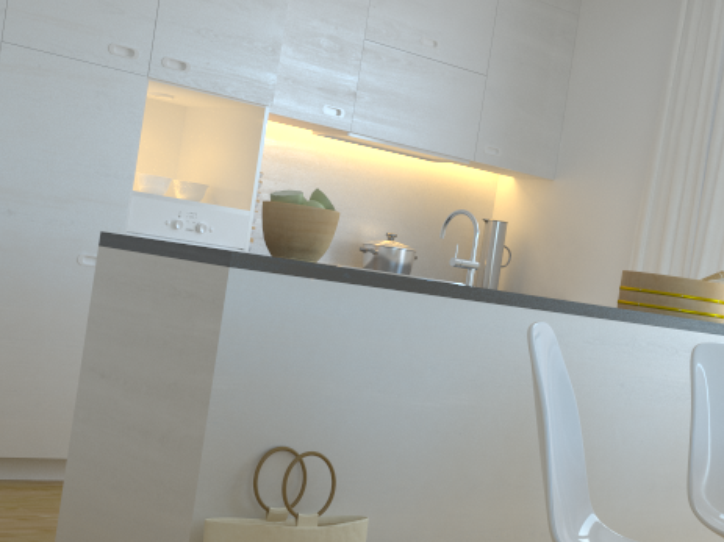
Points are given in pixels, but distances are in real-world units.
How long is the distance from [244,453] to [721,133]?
11.9ft

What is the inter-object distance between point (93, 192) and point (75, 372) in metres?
0.67

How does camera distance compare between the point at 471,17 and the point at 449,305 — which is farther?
the point at 471,17

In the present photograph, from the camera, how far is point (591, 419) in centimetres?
426

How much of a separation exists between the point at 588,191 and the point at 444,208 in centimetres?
74

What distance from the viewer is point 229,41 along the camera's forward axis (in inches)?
213

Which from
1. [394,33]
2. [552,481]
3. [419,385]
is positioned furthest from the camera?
[394,33]

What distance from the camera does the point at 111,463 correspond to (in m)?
3.57

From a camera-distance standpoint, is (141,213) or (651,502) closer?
(651,502)

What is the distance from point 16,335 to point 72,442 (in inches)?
51.3

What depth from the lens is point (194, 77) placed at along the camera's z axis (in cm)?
532

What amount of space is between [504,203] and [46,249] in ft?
9.88

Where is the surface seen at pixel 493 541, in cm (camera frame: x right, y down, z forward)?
(38, 78, 401)

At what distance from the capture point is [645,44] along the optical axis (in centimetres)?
674

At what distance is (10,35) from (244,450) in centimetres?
212

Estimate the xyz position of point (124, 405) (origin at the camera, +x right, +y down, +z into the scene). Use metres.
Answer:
(-0.61, 0.35, 3.56)

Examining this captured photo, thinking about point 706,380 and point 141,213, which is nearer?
point 706,380

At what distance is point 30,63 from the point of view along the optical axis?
486 cm

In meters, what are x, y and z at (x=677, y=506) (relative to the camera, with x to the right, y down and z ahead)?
(1.05, 0.79, 4.61)

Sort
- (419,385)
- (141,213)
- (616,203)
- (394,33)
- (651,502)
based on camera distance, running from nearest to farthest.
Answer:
1. (419,385)
2. (651,502)
3. (141,213)
4. (394,33)
5. (616,203)

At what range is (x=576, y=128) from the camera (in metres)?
7.00

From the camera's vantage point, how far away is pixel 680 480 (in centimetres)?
460

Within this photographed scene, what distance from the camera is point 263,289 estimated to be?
11.0ft
